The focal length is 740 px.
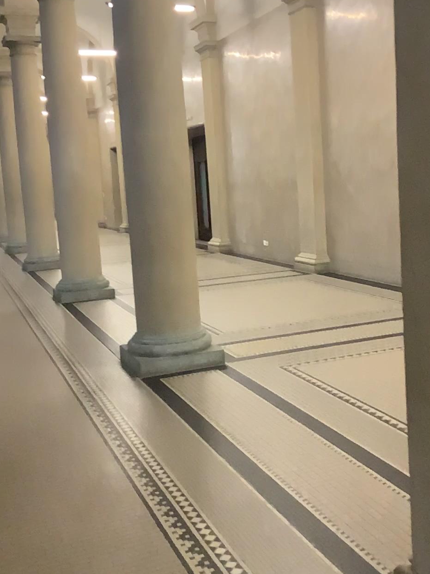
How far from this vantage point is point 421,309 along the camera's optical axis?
1995 millimetres

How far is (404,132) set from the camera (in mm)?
1970

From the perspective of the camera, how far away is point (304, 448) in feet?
13.4

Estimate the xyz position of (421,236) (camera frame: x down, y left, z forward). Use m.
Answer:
(-0.14, -0.56, 1.97)

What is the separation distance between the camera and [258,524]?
3284 millimetres

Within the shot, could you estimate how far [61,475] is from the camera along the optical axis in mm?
3994

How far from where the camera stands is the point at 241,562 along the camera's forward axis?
298cm

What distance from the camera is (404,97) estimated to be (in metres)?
1.96

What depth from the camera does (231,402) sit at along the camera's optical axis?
16.0 ft

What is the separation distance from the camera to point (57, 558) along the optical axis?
3132 mm
